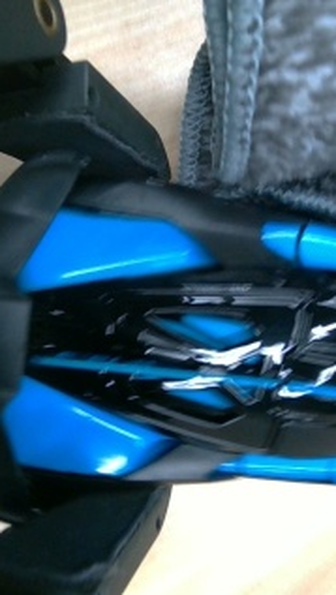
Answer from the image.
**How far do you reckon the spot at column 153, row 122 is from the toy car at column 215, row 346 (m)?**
0.068 meters

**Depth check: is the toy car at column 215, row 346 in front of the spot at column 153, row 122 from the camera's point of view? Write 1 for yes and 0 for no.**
1

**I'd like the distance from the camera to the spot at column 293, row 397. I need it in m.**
0.074 meters

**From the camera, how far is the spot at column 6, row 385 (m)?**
0.064 meters

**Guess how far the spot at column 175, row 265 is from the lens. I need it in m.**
0.073 meters

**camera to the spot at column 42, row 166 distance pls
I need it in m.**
0.071 meters

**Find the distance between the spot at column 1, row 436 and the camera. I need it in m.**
0.068 meters

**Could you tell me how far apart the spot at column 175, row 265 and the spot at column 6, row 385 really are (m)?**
0.034 meters

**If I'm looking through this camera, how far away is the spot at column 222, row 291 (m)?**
0.074 meters

